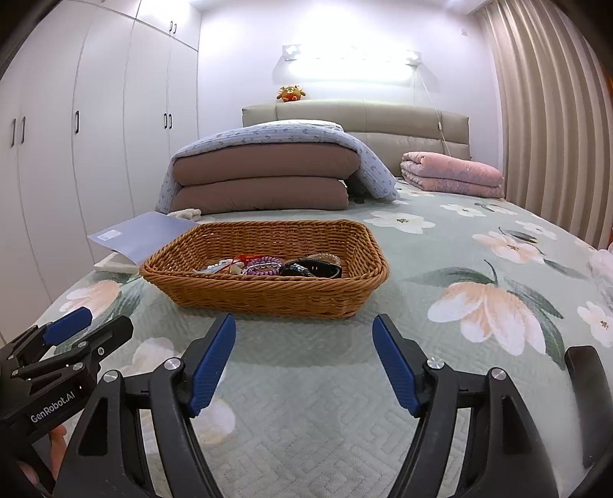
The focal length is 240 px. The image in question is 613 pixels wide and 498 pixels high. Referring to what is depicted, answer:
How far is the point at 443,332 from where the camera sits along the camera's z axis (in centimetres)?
21.2

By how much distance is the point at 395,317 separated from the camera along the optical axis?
0.245 meters

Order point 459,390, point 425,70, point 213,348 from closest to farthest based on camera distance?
point 459,390
point 213,348
point 425,70

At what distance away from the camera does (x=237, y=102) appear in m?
1.707

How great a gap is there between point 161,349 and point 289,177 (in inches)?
24.67

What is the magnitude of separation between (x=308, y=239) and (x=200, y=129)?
6.890 ft

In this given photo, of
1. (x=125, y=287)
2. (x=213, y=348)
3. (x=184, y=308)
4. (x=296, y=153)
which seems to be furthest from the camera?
(x=296, y=153)

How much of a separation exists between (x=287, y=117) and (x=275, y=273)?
66.26 inches

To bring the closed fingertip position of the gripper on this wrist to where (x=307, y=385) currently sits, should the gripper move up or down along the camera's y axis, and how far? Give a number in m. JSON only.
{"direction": "down", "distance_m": 0.071}

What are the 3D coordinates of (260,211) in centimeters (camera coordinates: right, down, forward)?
(-14.2, -13.8, 72.9)

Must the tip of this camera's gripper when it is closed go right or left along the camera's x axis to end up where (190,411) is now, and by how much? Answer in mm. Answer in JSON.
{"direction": "left", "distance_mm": 39}

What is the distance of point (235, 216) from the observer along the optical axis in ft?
2.275

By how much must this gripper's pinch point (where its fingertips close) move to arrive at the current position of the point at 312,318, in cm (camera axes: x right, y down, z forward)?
(0.6, 3.3, 12.5)

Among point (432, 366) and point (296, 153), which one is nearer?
point (432, 366)

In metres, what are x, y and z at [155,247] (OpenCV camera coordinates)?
(-0.310, -0.016, 0.416)

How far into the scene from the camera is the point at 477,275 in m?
0.309

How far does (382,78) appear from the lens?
1503 millimetres

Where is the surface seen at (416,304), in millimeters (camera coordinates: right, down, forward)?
(136, 61, 262)

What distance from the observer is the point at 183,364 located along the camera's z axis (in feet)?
0.234

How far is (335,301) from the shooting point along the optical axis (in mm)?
225

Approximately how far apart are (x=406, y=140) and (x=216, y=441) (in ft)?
6.366

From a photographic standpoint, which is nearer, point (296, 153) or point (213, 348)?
point (213, 348)

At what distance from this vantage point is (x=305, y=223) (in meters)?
0.370

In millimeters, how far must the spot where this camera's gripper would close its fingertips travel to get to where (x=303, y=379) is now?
85

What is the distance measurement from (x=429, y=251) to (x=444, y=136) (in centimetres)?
169.1

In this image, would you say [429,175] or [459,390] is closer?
[459,390]

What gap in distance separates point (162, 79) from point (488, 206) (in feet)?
7.438
